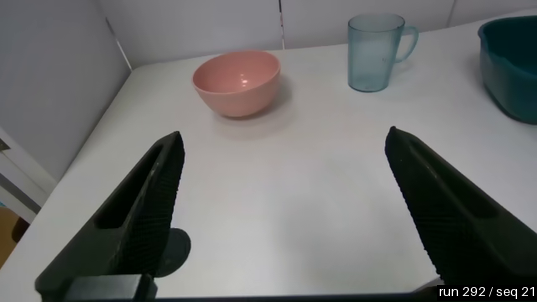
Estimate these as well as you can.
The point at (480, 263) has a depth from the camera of 69 mm.
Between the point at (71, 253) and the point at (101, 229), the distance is 8 mm.
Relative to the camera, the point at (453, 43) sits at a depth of 559 mm.
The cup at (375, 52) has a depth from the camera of 419 mm.
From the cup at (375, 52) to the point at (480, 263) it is 411 mm.
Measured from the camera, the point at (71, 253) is 68 mm away.
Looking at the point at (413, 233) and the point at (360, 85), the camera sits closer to the point at (413, 233).
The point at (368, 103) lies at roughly 451 mm from the camera.
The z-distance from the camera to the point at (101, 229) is 73 mm.
